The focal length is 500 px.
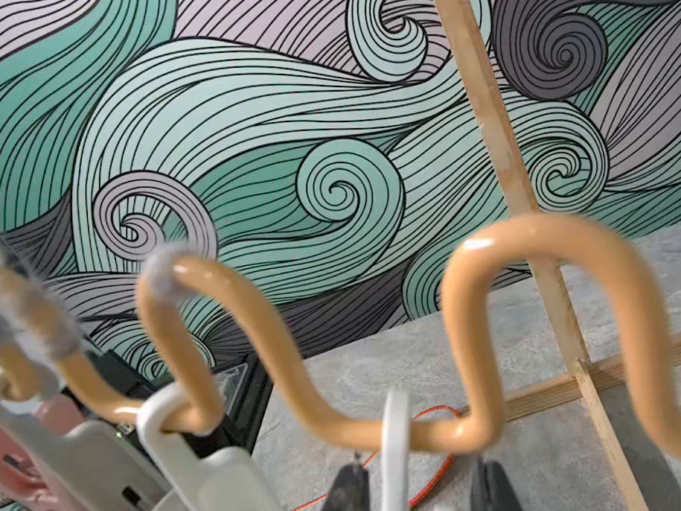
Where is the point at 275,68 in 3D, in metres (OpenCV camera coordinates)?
(-0.074, -0.214, 0.623)

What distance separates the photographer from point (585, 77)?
1.865 feet

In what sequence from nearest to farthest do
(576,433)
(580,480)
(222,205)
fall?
1. (580,480)
2. (576,433)
3. (222,205)

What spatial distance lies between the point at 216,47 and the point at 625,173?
538mm

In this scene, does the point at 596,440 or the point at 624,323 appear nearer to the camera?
the point at 624,323

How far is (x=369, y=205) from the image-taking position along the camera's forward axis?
0.687 metres

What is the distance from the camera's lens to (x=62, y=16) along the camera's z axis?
63.7cm

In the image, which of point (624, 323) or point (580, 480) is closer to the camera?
point (624, 323)

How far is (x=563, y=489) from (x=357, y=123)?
445 mm

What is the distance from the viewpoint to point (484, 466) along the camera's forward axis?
90mm

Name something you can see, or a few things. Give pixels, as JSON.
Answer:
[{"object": "white clothespeg", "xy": [393, 495]}]

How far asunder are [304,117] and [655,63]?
43.3 cm

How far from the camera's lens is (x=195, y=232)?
2.451 feet

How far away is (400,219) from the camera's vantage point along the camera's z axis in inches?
27.17

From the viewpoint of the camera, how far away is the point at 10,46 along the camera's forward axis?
0.664 m

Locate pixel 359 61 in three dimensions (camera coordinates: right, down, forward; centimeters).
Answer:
(2.8, -22.0, 60.4)

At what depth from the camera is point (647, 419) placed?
0.090 metres

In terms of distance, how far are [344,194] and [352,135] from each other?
0.079m
